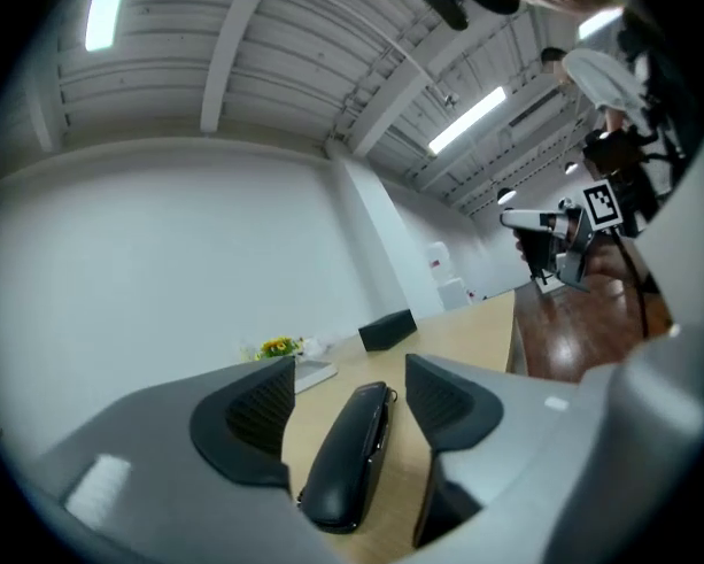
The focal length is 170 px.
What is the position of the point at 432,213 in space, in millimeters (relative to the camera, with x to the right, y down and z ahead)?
(1539, -1315, 3005)

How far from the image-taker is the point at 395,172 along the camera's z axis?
2471 mm

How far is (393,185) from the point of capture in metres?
2.299

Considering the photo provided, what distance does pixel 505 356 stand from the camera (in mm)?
226

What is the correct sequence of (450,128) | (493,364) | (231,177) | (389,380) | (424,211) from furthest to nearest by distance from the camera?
(424,211) → (450,128) → (231,177) → (389,380) → (493,364)

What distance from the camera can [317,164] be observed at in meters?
1.589

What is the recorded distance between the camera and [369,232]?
4.723ft

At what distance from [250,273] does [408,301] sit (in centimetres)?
109.7

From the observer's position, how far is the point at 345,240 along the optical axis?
147.8 cm

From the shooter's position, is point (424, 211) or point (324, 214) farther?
point (424, 211)

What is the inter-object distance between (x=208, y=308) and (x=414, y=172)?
10.805 ft

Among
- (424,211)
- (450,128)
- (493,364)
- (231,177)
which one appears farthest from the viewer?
(424,211)

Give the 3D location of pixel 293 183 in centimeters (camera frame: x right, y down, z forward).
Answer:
(-50.6, -85.3, 133.0)

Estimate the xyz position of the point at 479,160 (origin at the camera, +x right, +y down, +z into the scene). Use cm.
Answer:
(257.5, -244.4, 257.8)

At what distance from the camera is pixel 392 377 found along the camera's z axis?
1.123 feet

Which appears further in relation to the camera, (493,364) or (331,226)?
(331,226)

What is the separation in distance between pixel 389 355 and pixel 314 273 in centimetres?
84.9

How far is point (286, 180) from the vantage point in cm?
129.5

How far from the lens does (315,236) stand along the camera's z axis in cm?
130.6

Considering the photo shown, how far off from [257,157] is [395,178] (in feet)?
6.514

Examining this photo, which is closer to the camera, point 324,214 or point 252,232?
point 252,232

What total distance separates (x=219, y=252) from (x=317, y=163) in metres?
1.348

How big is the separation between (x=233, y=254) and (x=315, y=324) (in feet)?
2.190
